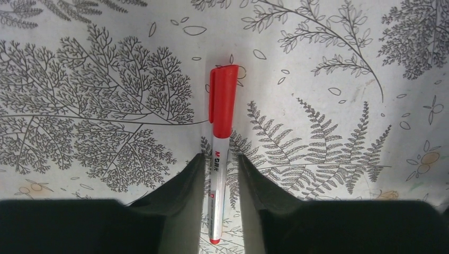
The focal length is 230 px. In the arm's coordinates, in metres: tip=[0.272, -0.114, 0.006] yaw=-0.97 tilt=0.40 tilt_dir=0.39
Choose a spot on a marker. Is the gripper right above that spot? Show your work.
Marker: pixel (223, 74)
Spot straight below the gripper: (222, 158)
Gap right in the picture ≈ 0.000 m
Gap up in the picture ≈ 0.057 m
Picture right, in the arm's axes = (cos(yaw), sin(yaw)) = (cos(-0.97), sin(-0.97)) = (0.565, -0.825)
Picture up, in the arm's axes = (-sin(yaw), cos(yaw)) = (0.825, 0.565)
Move = gap right · picture right + gap up · picture up = 0.000 · (0.565, -0.825) + 0.057 · (0.825, 0.565) = (0.047, 0.032) m
Target = tip + move = (0.272, -0.114) + (0.047, 0.032) = (0.319, -0.082) m
Distance to move = √(0.047² + 0.032²) = 0.057 m
Lined up (within 0.02 m)? 0.057 ≥ 0.02, so no
